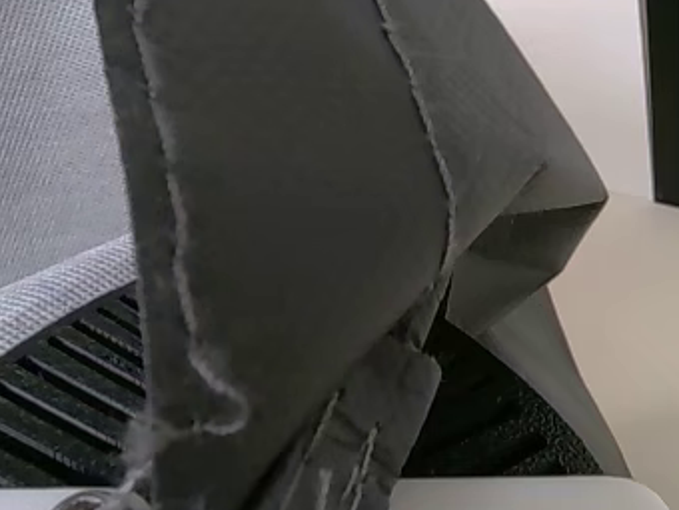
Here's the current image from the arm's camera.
Query: Distance of the point at x=514, y=33 from the lens (m)?
Result: 0.417 m
Query: Straight-line distance, the point at x=626, y=317 to the point at x=598, y=81 (m)?
Result: 0.127 m
Query: What depth would a depth sensor at the camera report for the point at x=626, y=317 (m)?
Result: 0.428 m
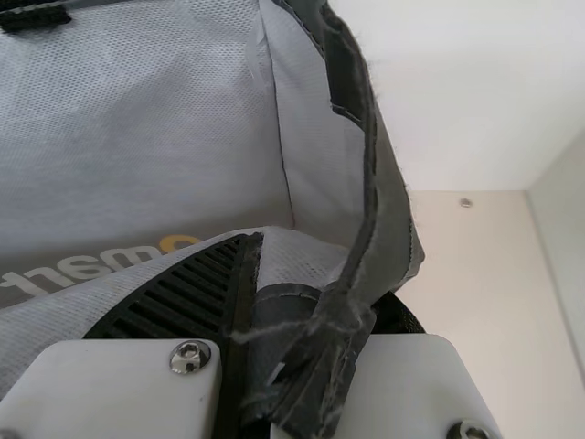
Query: Distance of the point at x=534, y=133 from the lens (m)?
Result: 0.401 m
Query: Straight-line distance, the point at x=558, y=359 to the point at x=507, y=348 (m)?
Result: 0.052 m
Query: What depth would a depth sensor at the camera report for the point at x=550, y=101 (m)?
Result: 0.363 m
